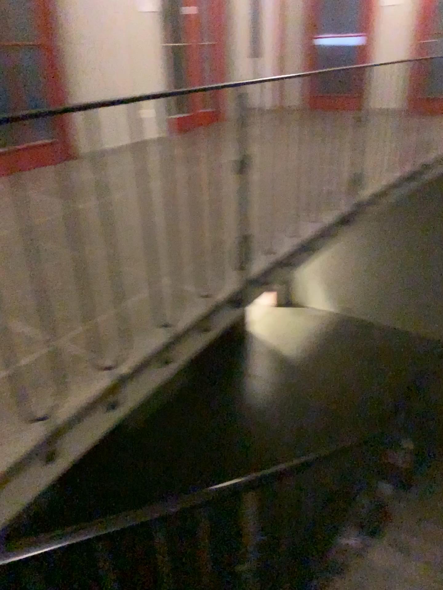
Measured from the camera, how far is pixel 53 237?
310 cm

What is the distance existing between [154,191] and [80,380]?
246 centimetres

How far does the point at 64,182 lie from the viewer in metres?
4.47

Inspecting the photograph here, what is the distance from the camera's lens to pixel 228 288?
2396 mm

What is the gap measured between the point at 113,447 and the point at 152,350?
0.38 meters

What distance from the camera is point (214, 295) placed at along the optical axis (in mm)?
2330

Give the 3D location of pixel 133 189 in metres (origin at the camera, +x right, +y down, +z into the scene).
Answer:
(-0.72, -0.83, 4.07)

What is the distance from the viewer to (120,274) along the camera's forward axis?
2.53m

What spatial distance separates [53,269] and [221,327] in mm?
1106

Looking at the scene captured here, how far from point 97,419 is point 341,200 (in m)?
2.70

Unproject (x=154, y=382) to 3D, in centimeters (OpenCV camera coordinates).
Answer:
(-23, 33, 171)

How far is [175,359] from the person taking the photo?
1827 millimetres

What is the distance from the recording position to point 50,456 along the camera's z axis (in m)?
1.60

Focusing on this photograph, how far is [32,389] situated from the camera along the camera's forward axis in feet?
5.43

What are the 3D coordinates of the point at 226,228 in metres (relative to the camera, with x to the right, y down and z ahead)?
(0.04, -0.39, 3.14)

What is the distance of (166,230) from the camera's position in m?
3.11

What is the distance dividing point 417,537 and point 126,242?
2.67 meters
